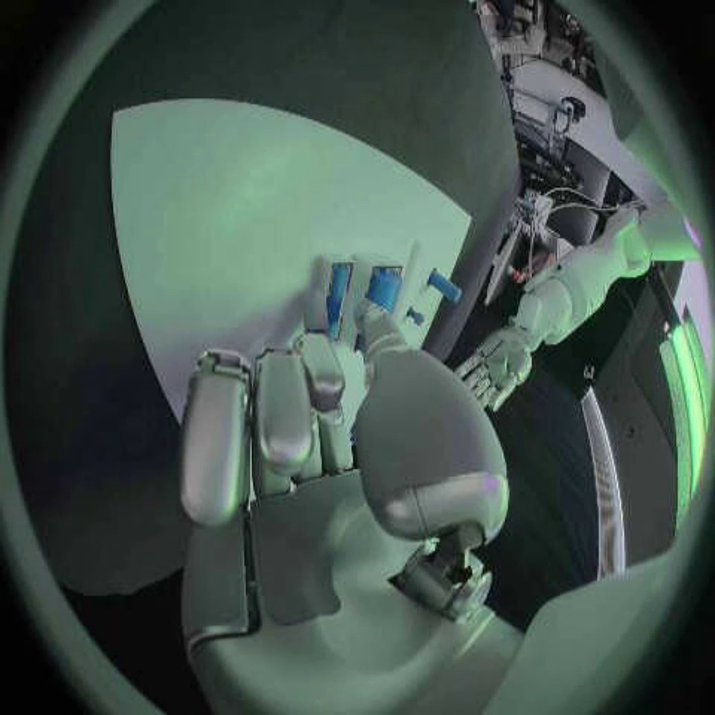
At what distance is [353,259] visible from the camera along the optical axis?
149 mm

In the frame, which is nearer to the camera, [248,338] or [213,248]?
[213,248]

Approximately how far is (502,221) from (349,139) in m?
0.578

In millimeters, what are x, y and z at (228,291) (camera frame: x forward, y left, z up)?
(97, 69, 29)

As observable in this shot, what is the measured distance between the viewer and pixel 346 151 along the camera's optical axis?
9.9cm

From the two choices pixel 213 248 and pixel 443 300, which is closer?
pixel 213 248

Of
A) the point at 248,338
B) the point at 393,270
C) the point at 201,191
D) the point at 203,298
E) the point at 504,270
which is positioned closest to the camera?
the point at 201,191

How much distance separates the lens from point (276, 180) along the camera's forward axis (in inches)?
3.34

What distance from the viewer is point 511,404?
1.206 m

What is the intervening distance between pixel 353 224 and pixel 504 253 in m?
1.656

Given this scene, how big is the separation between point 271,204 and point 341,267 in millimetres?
57

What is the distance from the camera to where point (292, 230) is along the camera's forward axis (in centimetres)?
10.6

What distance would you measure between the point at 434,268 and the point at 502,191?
0.322 metres

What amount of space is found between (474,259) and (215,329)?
479mm

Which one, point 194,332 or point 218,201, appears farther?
point 194,332

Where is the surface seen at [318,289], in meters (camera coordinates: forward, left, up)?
(0.142, 0.025, 0.039)

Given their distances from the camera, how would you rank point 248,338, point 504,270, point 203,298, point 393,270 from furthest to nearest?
point 504,270, point 393,270, point 248,338, point 203,298

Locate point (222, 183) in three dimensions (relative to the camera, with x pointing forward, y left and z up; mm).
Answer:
(68, 60, 64)

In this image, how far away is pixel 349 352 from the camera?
8.23 inches

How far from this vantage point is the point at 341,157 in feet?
0.329

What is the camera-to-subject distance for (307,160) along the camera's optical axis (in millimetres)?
89

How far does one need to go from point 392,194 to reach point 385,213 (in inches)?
0.59

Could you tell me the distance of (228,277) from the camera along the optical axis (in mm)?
93
